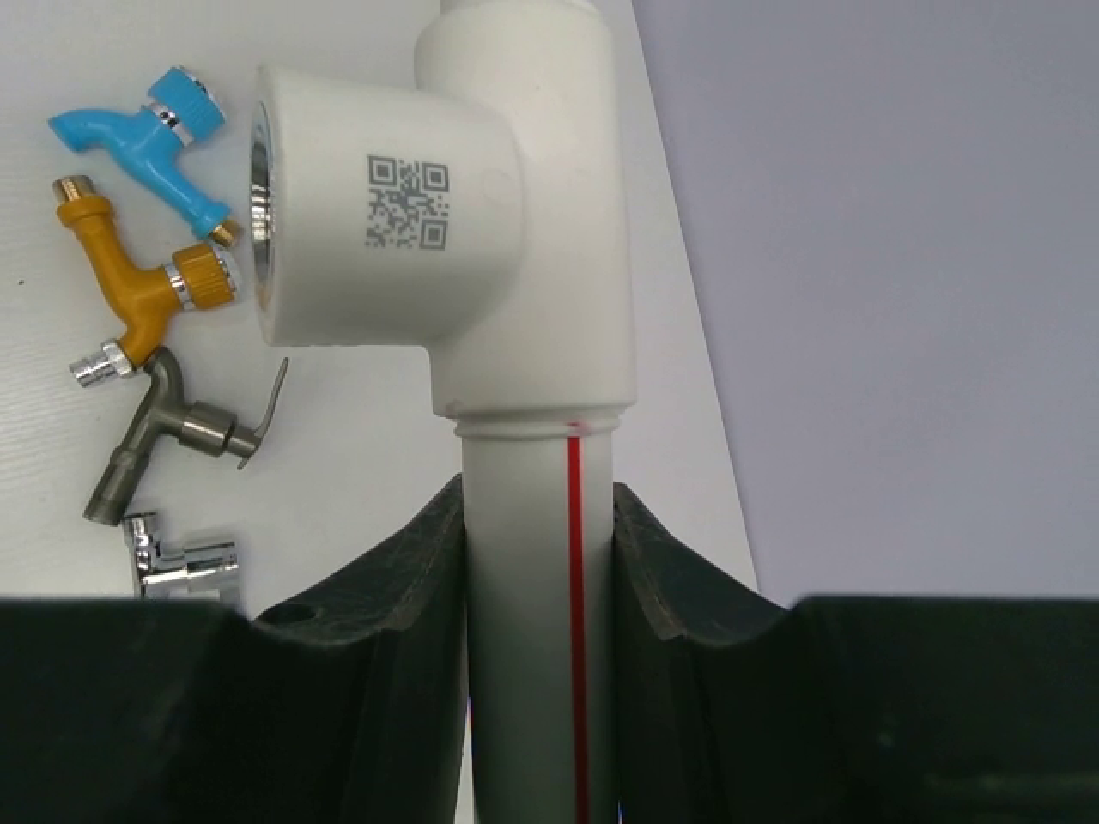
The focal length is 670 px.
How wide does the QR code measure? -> 1.0 cm.
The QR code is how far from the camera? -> 8.5 cm.
